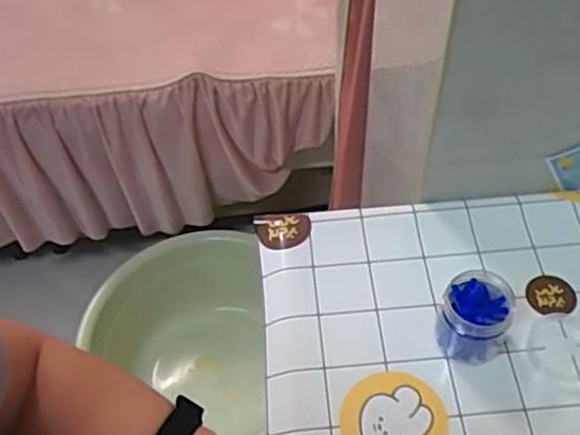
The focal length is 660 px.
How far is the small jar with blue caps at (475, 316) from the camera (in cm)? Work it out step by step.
Edge pixels: (475, 270), (475, 364)
Actual size: about 7.1 cm
Size in pixels = 364 - 270 = 94 px
Depth = focal length * actual size / size in pixels = 660 * 7.1 / 94 = 49.9 cm
